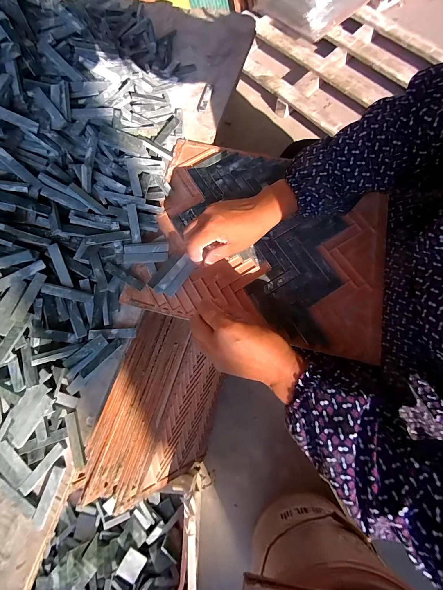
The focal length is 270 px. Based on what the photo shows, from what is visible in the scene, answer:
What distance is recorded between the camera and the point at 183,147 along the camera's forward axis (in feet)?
1.43

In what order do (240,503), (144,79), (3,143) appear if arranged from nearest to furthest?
(3,143) < (144,79) < (240,503)

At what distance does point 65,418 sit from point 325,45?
1.37m

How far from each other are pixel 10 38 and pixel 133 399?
57.5 centimetres

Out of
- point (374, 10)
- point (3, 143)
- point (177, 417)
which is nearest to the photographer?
point (3, 143)

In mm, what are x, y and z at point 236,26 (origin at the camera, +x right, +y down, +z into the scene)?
(30, -537, 475)

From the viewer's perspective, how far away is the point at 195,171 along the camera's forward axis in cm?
42.2

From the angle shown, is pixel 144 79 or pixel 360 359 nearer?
pixel 360 359

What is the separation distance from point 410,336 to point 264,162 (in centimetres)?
32.0

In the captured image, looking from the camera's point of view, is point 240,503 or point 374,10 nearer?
point 240,503

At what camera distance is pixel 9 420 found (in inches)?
13.70

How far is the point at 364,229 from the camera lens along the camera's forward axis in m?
0.41

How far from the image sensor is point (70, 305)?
37.5cm

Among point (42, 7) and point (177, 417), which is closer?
point (42, 7)

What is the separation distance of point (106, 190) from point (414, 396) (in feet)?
1.58

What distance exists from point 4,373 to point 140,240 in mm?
236

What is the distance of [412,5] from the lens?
98.5cm

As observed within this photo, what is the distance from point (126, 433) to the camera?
0.52 m

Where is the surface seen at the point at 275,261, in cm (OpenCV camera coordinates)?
(7.8, -5.5, 39.9)

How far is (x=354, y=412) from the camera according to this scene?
0.891 feet

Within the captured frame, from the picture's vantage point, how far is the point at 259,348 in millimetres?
293

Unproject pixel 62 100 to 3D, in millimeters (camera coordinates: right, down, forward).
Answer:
(-221, -273, 341)

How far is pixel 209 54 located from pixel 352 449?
25.67 inches
